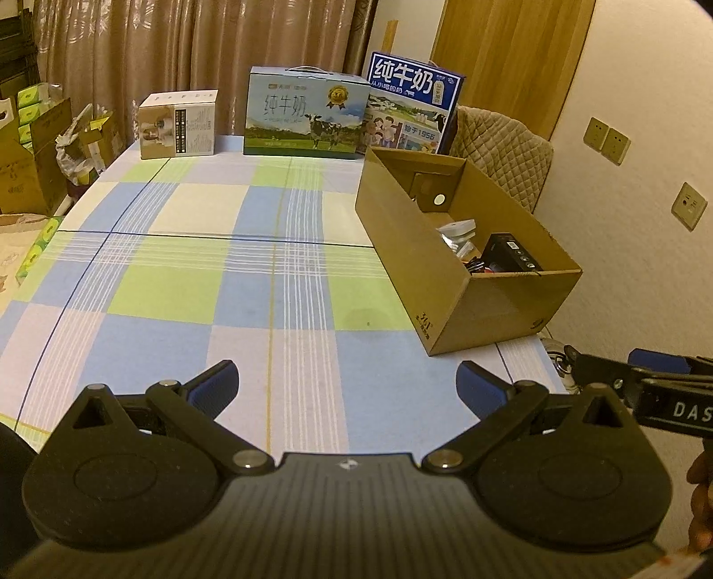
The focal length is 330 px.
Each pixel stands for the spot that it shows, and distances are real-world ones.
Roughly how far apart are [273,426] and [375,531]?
274mm

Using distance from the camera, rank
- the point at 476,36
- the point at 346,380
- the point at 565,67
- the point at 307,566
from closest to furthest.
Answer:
the point at 307,566 < the point at 346,380 < the point at 476,36 < the point at 565,67

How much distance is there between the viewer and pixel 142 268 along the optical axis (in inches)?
15.77

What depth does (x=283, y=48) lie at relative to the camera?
126.6cm

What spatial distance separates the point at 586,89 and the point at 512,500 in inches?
45.36

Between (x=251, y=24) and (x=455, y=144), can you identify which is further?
(x=251, y=24)

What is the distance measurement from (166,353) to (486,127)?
0.92 metres

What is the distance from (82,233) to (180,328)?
0.29 m

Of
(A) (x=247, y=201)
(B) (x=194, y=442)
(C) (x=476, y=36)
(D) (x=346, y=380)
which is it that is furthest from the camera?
(C) (x=476, y=36)

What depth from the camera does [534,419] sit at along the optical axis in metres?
0.08

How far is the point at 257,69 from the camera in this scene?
61.0 centimetres

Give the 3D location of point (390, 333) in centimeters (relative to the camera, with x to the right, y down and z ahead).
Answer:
(5.1, 6.1, 40.3)

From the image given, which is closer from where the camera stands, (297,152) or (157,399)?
(157,399)

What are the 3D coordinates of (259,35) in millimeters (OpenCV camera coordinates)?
(-419, -1165, 1202)

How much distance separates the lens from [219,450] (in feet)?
0.20

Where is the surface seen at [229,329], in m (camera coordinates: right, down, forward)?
(-0.135, 0.053, 0.361)

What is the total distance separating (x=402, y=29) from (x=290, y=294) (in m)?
0.99

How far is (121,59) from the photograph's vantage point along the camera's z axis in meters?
1.07

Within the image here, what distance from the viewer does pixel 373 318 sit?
418 millimetres

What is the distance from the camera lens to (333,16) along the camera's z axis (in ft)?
3.78

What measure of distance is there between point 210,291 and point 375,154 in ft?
1.14

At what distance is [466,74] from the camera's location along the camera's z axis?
734 mm

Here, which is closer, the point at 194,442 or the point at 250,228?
the point at 194,442
